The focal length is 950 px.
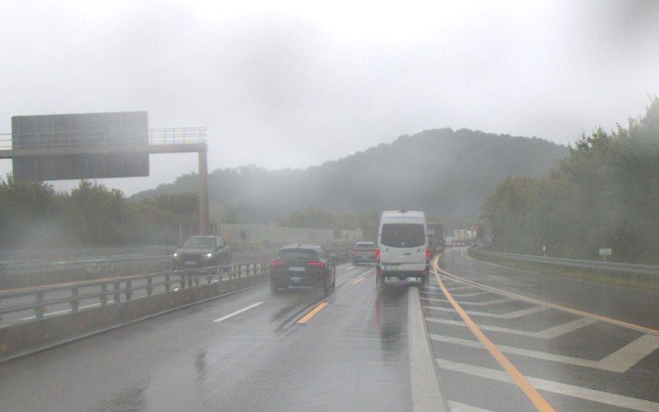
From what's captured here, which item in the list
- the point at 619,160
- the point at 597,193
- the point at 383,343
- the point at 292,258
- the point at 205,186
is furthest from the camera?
the point at 205,186

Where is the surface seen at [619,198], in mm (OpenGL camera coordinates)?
(14866, 363, -47646)

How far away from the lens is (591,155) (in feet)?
178

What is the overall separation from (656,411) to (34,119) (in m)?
63.4

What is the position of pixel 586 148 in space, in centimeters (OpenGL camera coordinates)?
(1496, 319, -5433)

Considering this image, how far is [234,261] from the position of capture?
2893cm

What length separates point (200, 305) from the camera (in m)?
24.0

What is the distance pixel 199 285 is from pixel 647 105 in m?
26.2

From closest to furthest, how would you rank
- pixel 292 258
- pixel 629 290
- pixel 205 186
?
pixel 292 258 → pixel 629 290 → pixel 205 186

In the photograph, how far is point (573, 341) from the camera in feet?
133

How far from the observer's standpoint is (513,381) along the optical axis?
10.8m

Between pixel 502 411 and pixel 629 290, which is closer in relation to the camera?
pixel 502 411

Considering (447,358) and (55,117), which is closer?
(447,358)

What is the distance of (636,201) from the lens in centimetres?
4492

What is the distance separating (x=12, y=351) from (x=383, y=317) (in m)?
22.0

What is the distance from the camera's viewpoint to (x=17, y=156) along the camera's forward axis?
215 ft

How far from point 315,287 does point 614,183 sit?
24008 mm

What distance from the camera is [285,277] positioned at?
28300 mm

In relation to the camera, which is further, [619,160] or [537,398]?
[619,160]

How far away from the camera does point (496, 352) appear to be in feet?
44.4

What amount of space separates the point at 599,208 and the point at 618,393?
1761 inches

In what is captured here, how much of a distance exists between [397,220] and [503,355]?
2068 cm

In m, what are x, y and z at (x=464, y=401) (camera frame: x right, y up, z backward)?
(1.32, -1.82, -9.16)
